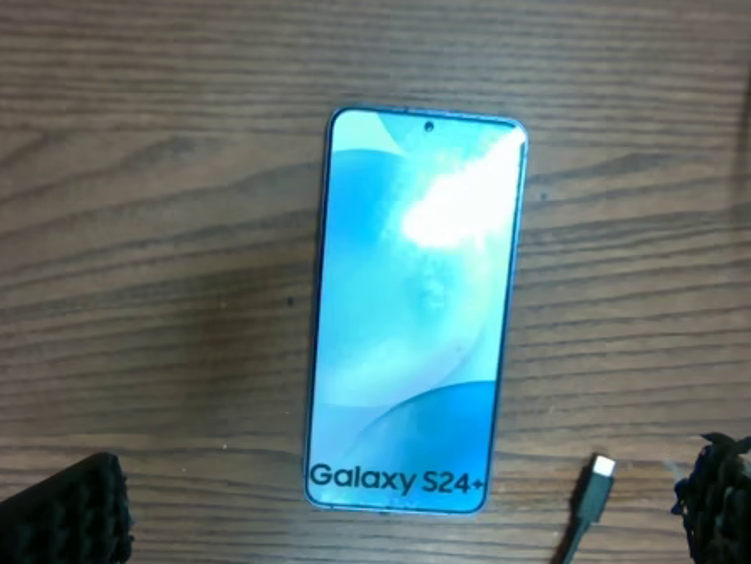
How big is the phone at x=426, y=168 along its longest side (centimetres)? 15.6 centimetres
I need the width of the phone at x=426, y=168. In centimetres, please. 7.5 centimetres
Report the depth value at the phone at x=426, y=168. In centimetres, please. 20.6 centimetres
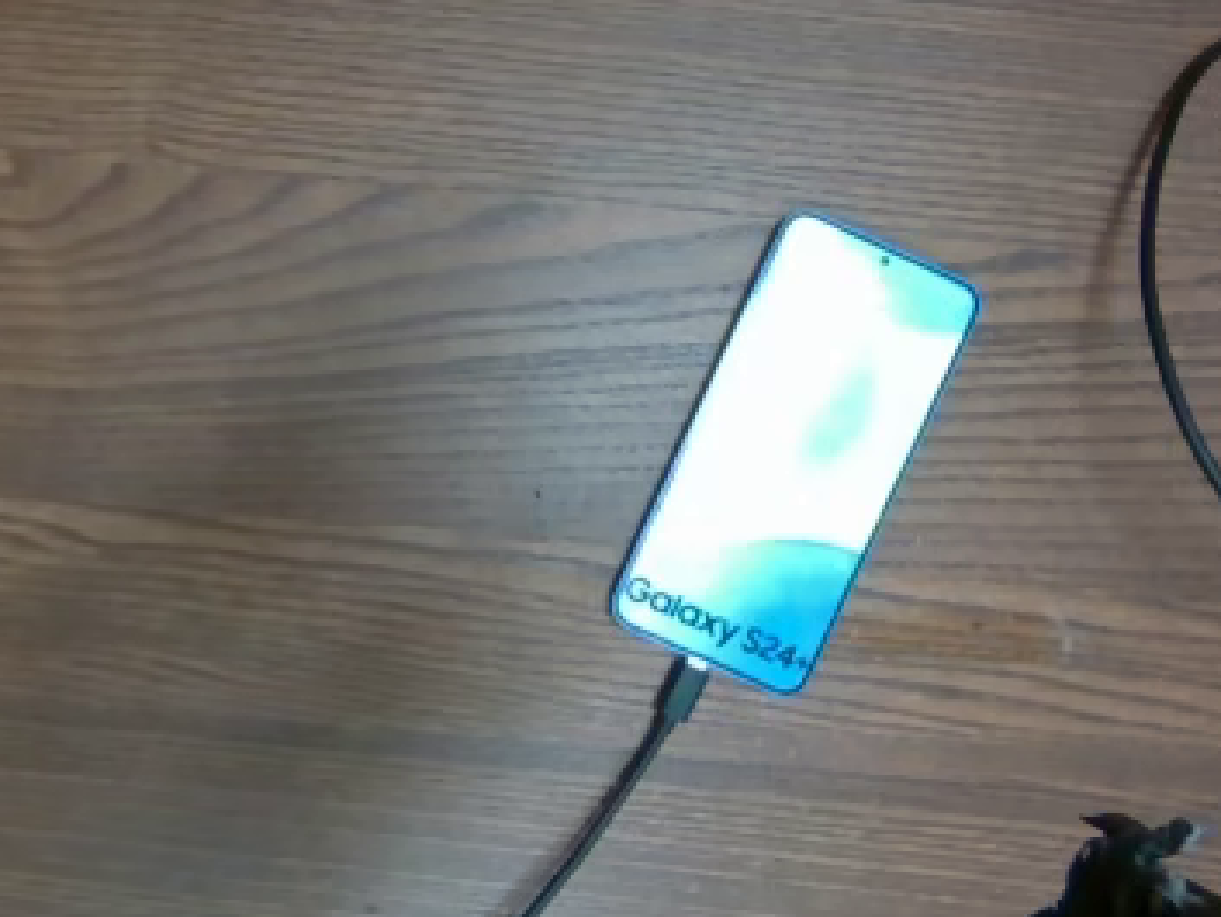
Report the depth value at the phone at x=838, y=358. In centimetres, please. 39.0 centimetres
